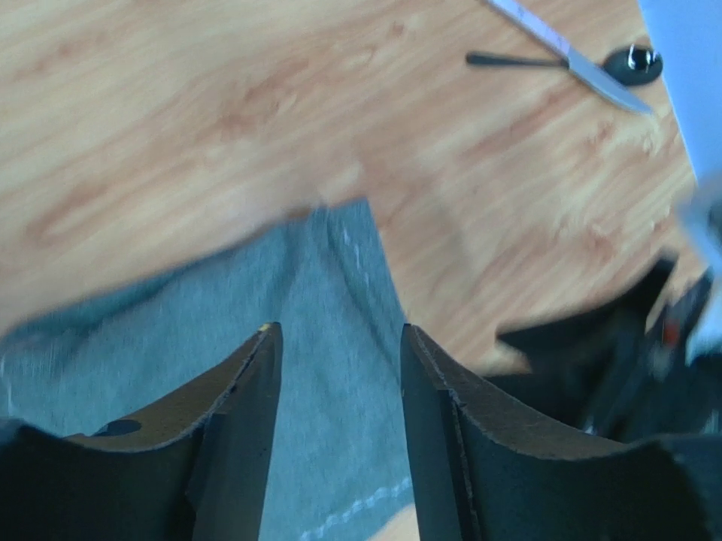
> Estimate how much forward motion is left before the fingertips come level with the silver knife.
About 341 mm along the axis.
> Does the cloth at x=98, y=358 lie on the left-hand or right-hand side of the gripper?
left
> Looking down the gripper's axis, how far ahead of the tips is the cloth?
70 mm forward.
